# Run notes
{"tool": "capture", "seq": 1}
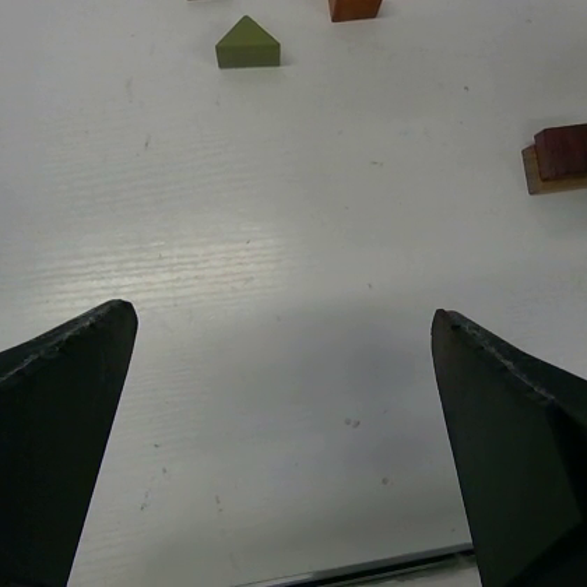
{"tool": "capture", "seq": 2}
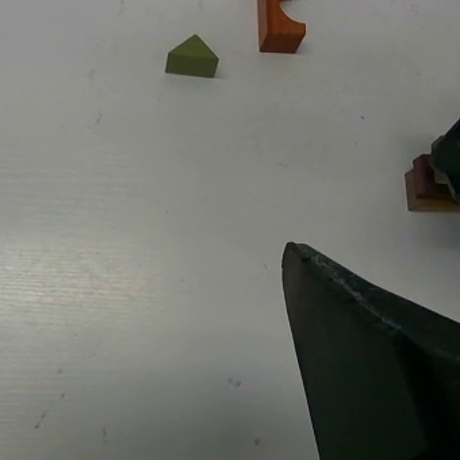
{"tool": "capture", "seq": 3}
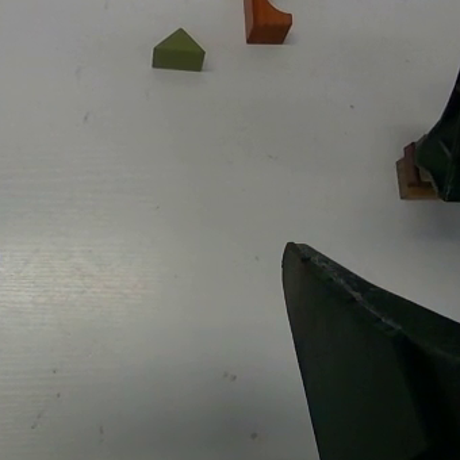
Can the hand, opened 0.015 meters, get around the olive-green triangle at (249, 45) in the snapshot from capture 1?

nope

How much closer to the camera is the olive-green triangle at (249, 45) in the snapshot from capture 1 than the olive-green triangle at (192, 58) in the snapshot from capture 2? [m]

0.07

